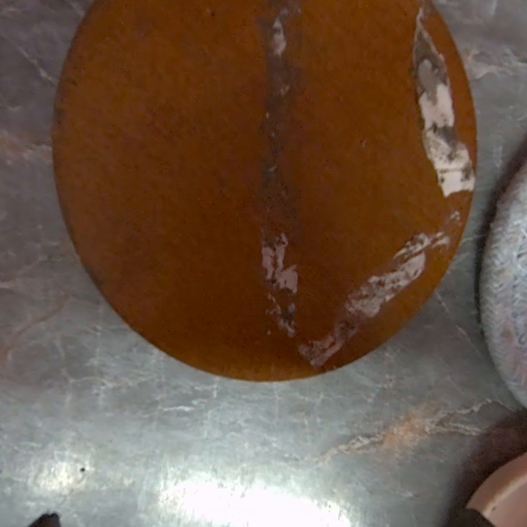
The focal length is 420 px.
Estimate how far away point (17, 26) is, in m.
0.108
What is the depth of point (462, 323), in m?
0.133
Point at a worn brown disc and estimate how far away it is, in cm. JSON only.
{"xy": [263, 149], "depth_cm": 10.9}
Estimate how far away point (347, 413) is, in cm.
13.5
